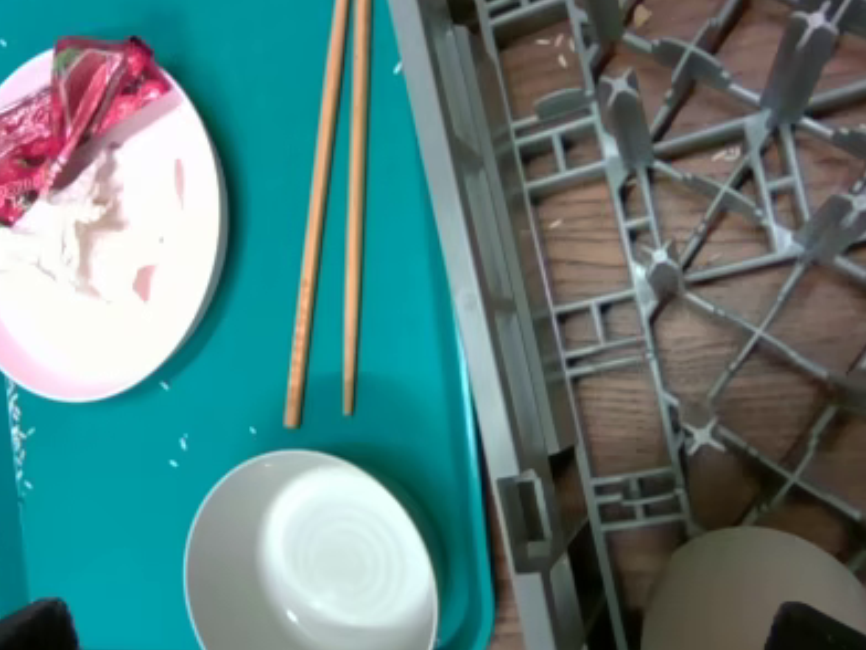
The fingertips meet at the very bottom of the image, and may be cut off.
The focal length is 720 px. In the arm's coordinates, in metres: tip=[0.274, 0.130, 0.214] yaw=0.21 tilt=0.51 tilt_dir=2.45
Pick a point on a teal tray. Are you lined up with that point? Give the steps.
Teal tray: at (87, 502)
Spot straight below the gripper: (592, 444)
Error right in the picture ≈ -0.278 m
Error up in the picture ≈ -0.046 m
Picture right, in the arm's axes = (cos(yaw), sin(yaw)) = (cos(0.21), sin(0.21)) = (0.978, 0.208)
Picture up, in the arm's axes = (-sin(yaw), cos(yaw)) = (-0.208, 0.978)
Move = error right × picture right + error up × picture up = -0.278 × (0.978, 0.208) + (-0.046) × (-0.208, 0.978) = (-0.262, -0.103) m
Goal = tip + move = (0.274, 0.130) + (-0.262, -0.103) = (0.012, 0.027) m
Length of the move = √((-0.262)² + (-0.103)²) = 0.282 m
Lined up (within 0.02 m)? 0.282 ≥ 0.02, so no
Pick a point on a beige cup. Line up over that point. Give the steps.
Beige cup: at (745, 569)
Spot straight below the gripper: (592, 444)
Error right in the picture ≈ 0.053 m
Error up in the picture ≈ -0.027 m
Picture right, in the arm's axes = (cos(yaw), sin(yaw)) = (cos(0.21), sin(0.21)) = (0.978, 0.208)
Picture up, in the arm's axes = (-sin(yaw), cos(yaw)) = (-0.208, 0.978)
Move = error right × picture right + error up × picture up = 0.053 × (0.978, 0.208) + (-0.027) × (-0.208, 0.978) = (0.057, -0.015) m
Goal = tip + move = (0.274, 0.130) + (0.057, -0.015) = (0.331, 0.115) m
Length of the move = √(0.057² + (-0.015)²) = 0.059 m
Lined up already (within 0.02 m)? 0.059 ≥ 0.02, so no
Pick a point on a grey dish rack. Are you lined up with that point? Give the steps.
Grey dish rack: at (838, 215)
Spot straight below the gripper: (592, 444)
Error right in the picture ≈ 0.075 m
Error up in the picture ≈ 0.077 m
Picture right, in the arm's axes = (cos(yaw), sin(yaw)) = (cos(0.21), sin(0.21)) = (0.978, 0.208)
Picture up, in the arm's axes = (-sin(yaw), cos(yaw)) = (-0.208, 0.978)
Move = error right × picture right + error up × picture up = 0.075 × (0.978, 0.208) + 0.077 × (-0.208, 0.978) = (0.057, 0.091) m
Goal = tip + move = (0.274, 0.130) + (0.057, 0.091) = (0.331, 0.221) m
Length of the move = √(0.057² + 0.091²) = 0.107 m
Lined up (within 0.02 m)? 0.107 ≥ 0.02, so no
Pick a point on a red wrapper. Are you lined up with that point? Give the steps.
Red wrapper: at (14, 149)
Spot straight below the gripper: (592, 444)
Error right in the picture ≈ -0.288 m
Error up in the picture ≈ 0.142 m
Picture right, in the arm's axes = (cos(yaw), sin(yaw)) = (cos(0.21), sin(0.21)) = (0.978, 0.208)
Picture up, in the arm's axes = (-sin(yaw), cos(yaw)) = (-0.208, 0.978)
Move = error right × picture right + error up × picture up = -0.288 × (0.978, 0.208) + 0.142 × (-0.208, 0.978) = (-0.311, 0.079) m
Goal = tip + move = (0.274, 0.130) + (-0.311, 0.079) = (-0.037, 0.209) m
Length of the move = √((-0.311)² + 0.079²) = 0.321 m
Lined up (within 0.02 m)? 0.321 ≥ 0.02, so no
